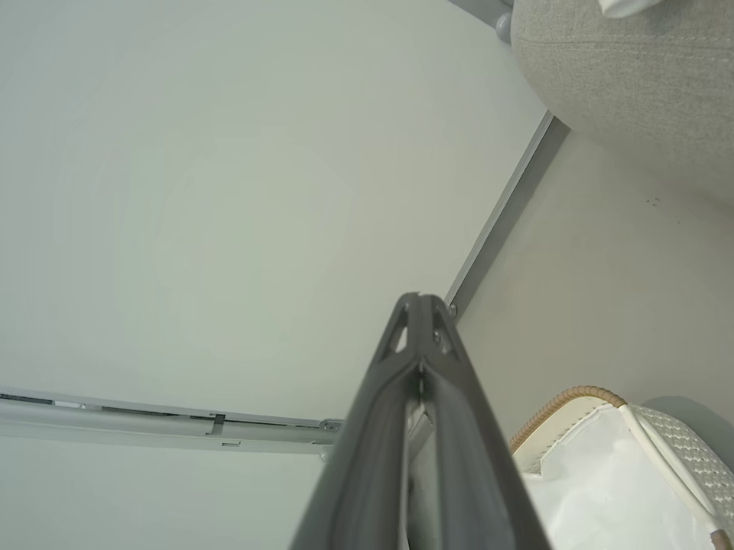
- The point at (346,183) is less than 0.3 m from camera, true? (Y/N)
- N
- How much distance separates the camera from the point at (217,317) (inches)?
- approximately 31.6 in
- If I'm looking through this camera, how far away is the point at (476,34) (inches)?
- approximately 22.6 in
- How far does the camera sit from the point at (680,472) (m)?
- approximately 0.268 m
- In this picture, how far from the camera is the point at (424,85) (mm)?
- approximately 609 mm
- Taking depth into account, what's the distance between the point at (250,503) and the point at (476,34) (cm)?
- approximately 93.9 cm
